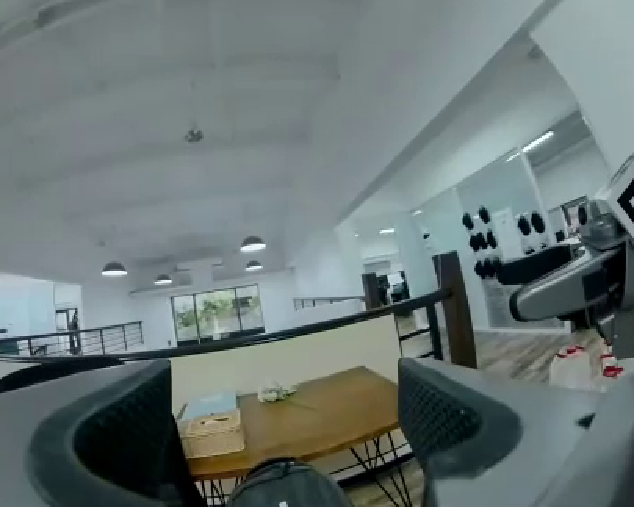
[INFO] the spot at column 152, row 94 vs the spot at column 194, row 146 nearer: the spot at column 152, row 94
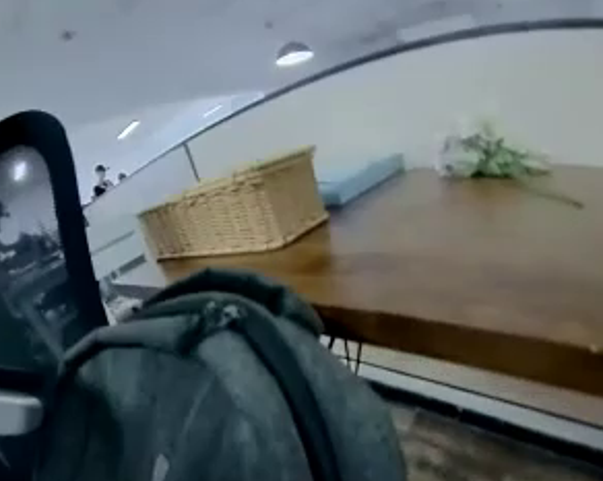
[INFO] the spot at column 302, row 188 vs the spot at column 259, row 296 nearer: the spot at column 259, row 296
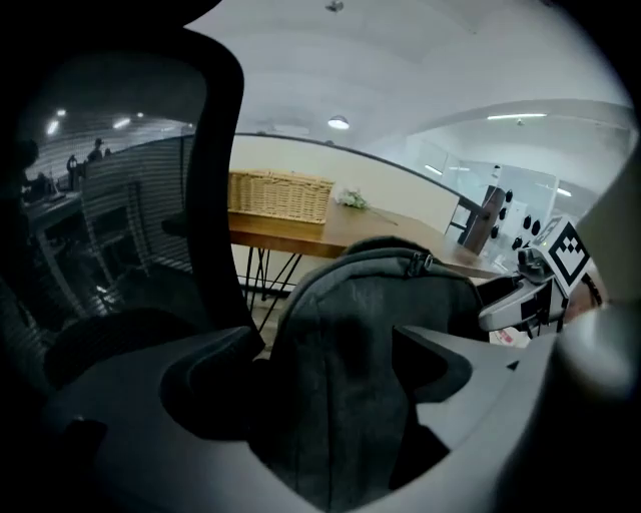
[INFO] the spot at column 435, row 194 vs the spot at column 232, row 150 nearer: the spot at column 232, row 150
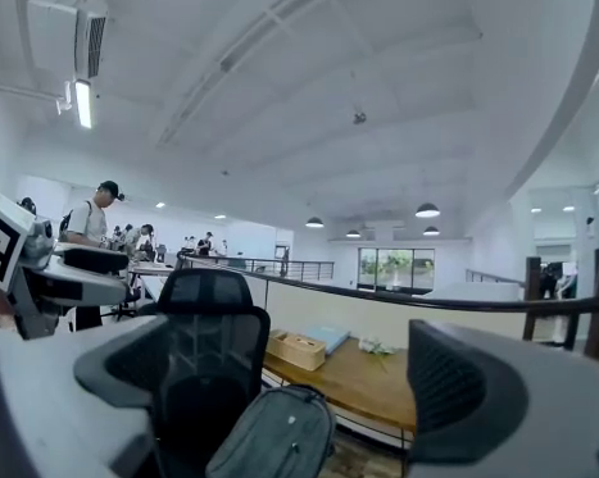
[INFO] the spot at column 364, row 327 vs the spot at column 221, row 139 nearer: the spot at column 364, row 327
